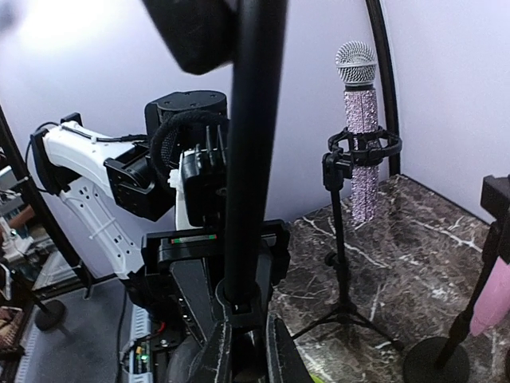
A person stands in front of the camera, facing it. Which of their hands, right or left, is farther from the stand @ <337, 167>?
right
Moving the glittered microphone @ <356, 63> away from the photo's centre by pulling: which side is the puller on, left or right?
right
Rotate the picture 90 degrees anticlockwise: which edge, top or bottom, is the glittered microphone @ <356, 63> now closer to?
top
